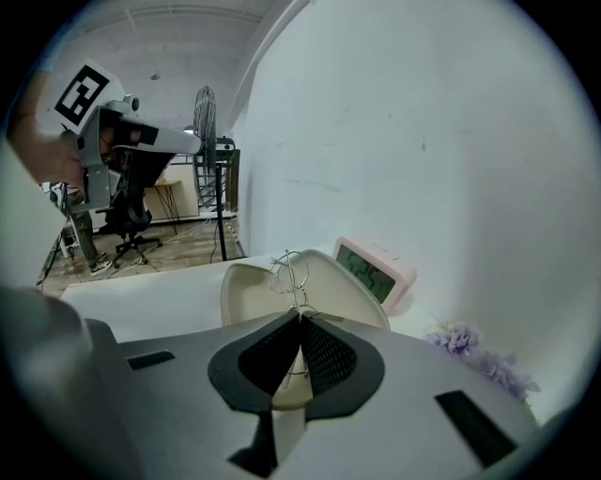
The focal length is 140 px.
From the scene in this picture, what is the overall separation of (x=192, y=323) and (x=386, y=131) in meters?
0.424

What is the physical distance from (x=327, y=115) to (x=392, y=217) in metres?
0.334

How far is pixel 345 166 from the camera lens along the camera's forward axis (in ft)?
0.993

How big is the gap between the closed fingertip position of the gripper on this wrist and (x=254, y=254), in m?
1.035

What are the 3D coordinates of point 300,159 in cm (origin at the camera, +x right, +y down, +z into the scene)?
(-0.3, -27.6, 44.5)

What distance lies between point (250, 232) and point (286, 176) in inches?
28.01

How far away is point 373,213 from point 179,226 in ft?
9.033

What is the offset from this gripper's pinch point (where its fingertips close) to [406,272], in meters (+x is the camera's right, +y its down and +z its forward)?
(0.148, -0.010, 0.059)

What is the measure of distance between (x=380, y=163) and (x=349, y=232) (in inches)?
6.29

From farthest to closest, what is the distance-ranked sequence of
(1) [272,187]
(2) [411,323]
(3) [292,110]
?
(1) [272,187]
(3) [292,110]
(2) [411,323]

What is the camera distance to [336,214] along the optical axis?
34.2 cm

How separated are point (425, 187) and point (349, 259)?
0.561ft

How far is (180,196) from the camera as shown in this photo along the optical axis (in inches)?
71.86

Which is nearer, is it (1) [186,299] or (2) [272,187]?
(1) [186,299]

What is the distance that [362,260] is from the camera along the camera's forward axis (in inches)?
7.98

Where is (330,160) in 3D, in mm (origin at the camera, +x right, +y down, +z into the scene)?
(74, -209, 338)

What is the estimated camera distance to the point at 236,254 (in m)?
1.557

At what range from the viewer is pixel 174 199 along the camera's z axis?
5.839ft

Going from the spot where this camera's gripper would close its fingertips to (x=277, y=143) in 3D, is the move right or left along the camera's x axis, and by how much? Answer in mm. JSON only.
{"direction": "left", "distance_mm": 106}

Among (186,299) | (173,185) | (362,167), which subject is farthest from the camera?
(173,185)

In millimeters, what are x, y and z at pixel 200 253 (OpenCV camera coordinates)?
(-1196, 152, 1468)

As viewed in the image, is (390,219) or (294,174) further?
(294,174)

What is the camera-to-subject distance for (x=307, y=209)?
44.3 cm

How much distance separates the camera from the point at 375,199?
254 millimetres

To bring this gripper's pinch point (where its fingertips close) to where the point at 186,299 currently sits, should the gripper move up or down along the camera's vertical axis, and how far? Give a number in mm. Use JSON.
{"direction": "down", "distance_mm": 26}

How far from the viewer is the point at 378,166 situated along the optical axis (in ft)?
0.773
